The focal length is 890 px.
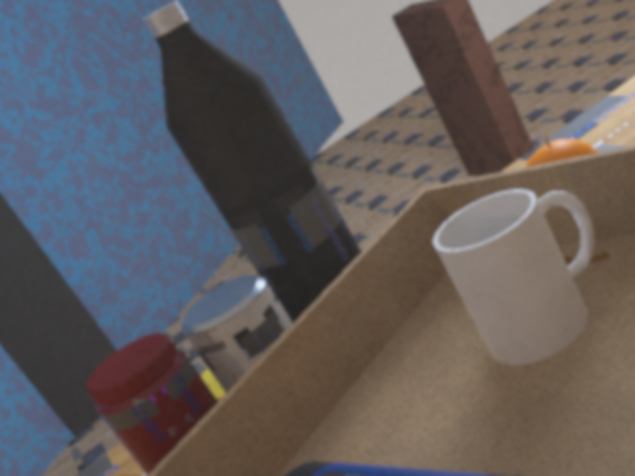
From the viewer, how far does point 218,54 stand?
71.7cm

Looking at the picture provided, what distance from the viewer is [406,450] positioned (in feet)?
1.931

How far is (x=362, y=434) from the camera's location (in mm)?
634

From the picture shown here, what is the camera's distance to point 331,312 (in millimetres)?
700

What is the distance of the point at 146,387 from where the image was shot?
2.100ft

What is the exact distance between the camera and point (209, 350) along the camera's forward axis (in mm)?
681

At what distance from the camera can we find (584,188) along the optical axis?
0.688 meters

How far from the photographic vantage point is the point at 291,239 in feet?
2.420

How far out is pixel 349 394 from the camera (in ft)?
2.280
